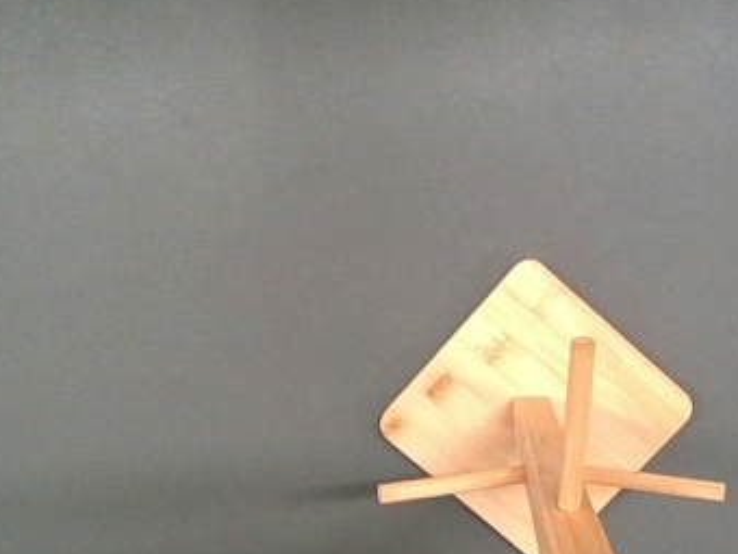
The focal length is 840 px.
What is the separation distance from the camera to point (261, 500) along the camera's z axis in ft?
1.986

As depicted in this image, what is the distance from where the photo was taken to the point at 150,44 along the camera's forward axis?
586 millimetres

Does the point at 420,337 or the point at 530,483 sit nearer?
the point at 530,483

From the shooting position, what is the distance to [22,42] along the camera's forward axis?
1.956 ft

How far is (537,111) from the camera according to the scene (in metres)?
0.560

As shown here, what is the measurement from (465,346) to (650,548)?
20.2 cm

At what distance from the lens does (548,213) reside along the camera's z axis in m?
0.565

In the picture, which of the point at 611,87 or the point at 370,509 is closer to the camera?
the point at 611,87

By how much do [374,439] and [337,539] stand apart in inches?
3.20

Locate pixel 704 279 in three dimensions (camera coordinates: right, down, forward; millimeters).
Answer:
(228, 1, 556)

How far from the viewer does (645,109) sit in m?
0.552

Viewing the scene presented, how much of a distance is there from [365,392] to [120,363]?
175 millimetres

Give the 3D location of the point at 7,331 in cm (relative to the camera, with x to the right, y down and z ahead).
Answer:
(-25.4, 4.0, 61.6)

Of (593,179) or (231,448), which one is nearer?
(593,179)

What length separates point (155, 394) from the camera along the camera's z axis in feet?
1.993

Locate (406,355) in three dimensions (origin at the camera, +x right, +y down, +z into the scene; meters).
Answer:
(0.027, 0.055, 0.584)

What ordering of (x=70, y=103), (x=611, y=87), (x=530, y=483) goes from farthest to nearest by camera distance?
1. (x=70, y=103)
2. (x=611, y=87)
3. (x=530, y=483)

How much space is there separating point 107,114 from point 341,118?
0.158 m

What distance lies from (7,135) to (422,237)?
289mm

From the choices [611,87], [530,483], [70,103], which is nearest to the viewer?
[530,483]

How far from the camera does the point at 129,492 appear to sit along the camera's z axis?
61.6cm

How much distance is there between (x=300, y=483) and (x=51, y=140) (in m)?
0.291

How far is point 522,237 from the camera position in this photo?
0.568m
